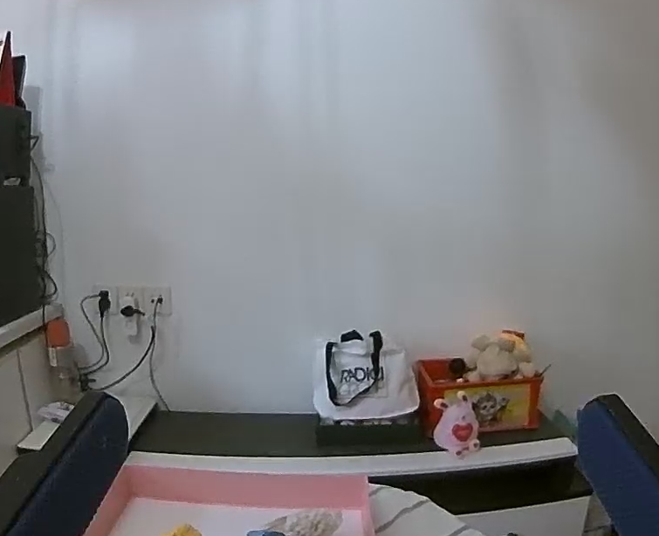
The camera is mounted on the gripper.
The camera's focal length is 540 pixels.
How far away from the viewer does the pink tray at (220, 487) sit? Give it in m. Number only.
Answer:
0.60
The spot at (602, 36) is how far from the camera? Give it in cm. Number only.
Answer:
153
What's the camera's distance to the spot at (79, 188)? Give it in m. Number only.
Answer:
1.61
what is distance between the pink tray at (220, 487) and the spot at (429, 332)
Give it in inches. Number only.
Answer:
46
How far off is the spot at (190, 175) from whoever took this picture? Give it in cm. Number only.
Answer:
161
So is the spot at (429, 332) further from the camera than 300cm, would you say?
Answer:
No.
